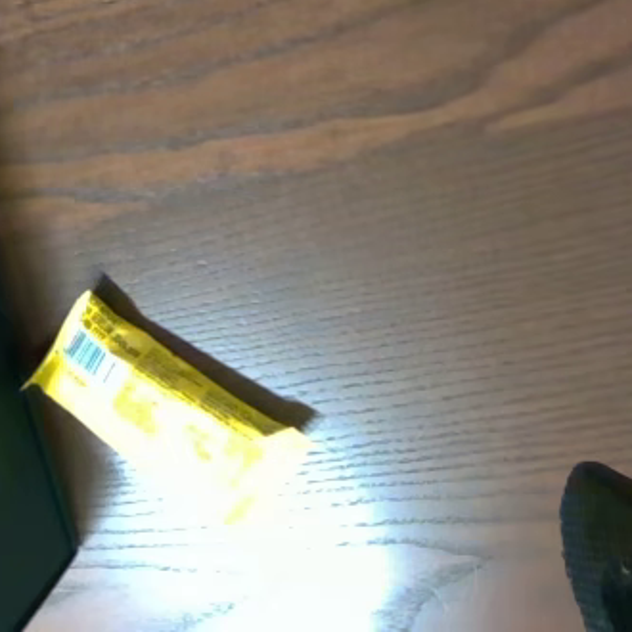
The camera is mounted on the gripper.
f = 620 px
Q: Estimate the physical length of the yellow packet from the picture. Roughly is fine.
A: 0.11 meters
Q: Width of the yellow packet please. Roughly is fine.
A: 0.05 meters
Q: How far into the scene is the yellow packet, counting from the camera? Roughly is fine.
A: 0.26 meters
